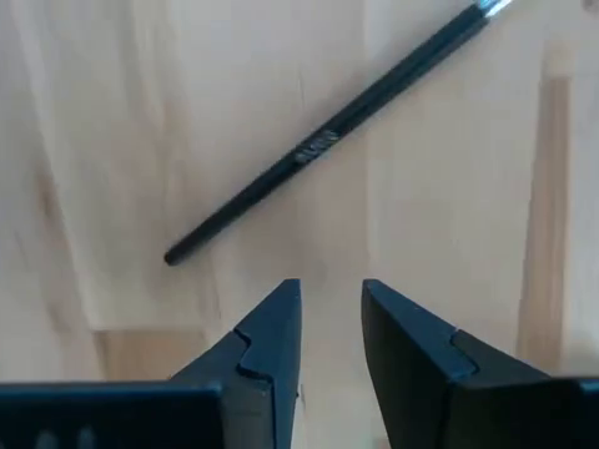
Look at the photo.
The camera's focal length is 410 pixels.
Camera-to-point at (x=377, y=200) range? 11.5 cm
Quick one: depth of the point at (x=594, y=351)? 12.2 cm
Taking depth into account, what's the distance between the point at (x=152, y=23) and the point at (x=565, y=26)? 10.4 cm
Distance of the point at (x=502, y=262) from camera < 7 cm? No
